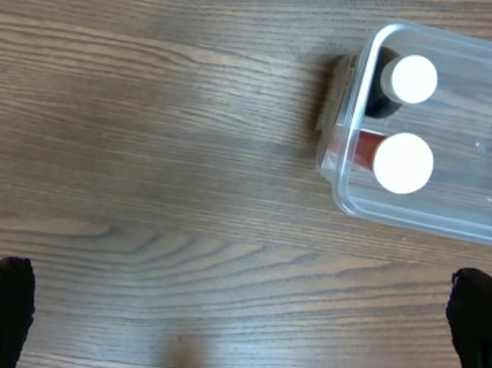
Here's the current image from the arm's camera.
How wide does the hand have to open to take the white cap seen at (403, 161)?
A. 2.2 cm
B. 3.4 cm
B.
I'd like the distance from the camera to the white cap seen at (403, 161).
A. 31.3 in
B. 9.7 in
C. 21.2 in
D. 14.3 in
B.
